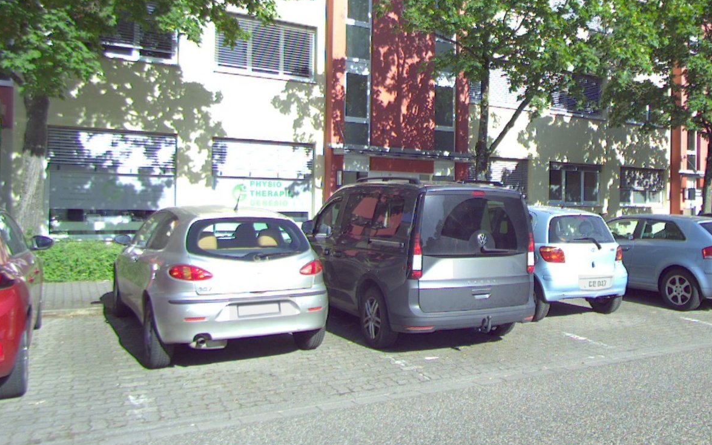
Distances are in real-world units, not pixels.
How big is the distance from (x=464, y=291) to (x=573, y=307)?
304 centimetres

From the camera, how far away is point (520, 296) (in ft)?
21.2

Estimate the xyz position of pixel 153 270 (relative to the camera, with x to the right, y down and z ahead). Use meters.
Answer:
(-1.76, 0.40, 5.49)

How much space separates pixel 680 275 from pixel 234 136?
12274 mm

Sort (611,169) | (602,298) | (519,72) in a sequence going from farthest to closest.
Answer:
(611,169) > (519,72) > (602,298)

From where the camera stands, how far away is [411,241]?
603cm

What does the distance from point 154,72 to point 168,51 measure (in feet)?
2.50

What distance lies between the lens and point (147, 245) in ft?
19.8

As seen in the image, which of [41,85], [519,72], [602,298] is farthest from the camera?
[519,72]

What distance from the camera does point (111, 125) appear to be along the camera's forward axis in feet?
52.2

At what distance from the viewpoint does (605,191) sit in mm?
23288

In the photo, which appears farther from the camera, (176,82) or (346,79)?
(346,79)

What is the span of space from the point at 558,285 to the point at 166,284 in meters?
4.91

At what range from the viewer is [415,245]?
19.6 feet

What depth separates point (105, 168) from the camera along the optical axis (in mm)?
15947

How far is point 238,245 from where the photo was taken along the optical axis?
5.86 metres

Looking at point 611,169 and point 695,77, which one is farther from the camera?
point 611,169

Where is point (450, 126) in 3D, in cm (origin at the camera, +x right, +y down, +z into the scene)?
(316, -310, 1963)

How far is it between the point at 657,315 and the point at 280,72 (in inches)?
498

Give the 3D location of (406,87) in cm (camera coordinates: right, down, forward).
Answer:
(162, -411, 1868)

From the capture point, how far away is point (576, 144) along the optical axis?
22.5m

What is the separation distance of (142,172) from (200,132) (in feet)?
5.86

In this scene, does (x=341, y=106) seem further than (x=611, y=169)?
No
